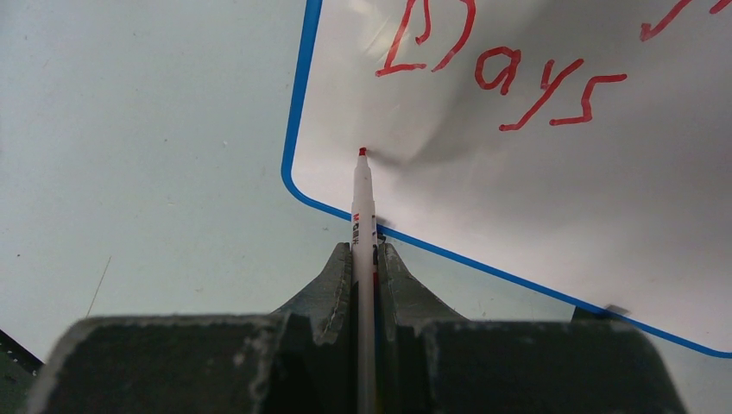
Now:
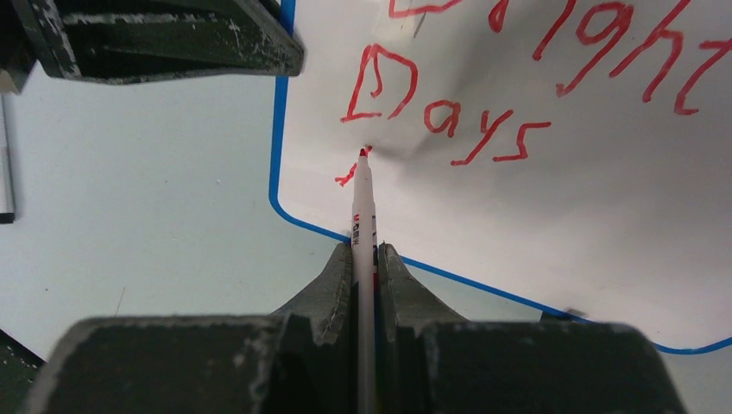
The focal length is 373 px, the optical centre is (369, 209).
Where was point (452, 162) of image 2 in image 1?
[501, 127]
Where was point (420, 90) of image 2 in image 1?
[476, 34]
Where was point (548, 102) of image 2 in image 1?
[628, 47]
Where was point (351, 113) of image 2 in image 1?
[389, 65]
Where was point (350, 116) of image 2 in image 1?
[388, 68]
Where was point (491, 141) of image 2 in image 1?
[551, 99]
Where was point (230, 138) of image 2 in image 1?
[234, 109]
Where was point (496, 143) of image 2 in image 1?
[557, 102]
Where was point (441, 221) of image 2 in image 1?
[477, 200]
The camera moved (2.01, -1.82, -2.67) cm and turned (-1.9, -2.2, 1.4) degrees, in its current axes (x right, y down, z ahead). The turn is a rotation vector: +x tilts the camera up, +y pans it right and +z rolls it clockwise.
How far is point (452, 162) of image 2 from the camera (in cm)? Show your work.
Same point in image 1: (501, 127)
Lens distortion: small
With the camera's turn undone = (501, 127) rotated by (1.9, 2.2, -1.4) degrees = (516, 109)
Parallax in x = 516 - 452 = 64 px
Pixels from centre = 516 - 369 = 147 px
Depth = (focal length × move right - pixels from centre × move ahead) / parallax = (373 × 2.01 - 147 × (-2.67)) / 64 = (749.73 - (-392.49)) / 64 = 1142.22 / 64 = 17.8 cm
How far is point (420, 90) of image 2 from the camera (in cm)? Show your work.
Same point in image 1: (476, 34)
Lens distortion: small
With the camera's turn undone = (476, 34) rotated by (1.9, 2.2, -1.4) degrees = (489, 14)
Parallax in y = 14 - 90 = -76 px
Pixels from centre = 14 - 209 = -195 px
Depth = (focal length × move down - pixels from centre × move ahead) / parallax = (373 × (-1.82) - (-195) × (-2.67)) / (-76) = (-678.86 - 520.65) / (-76) = -1199.51 / (-76) = 15.8 cm
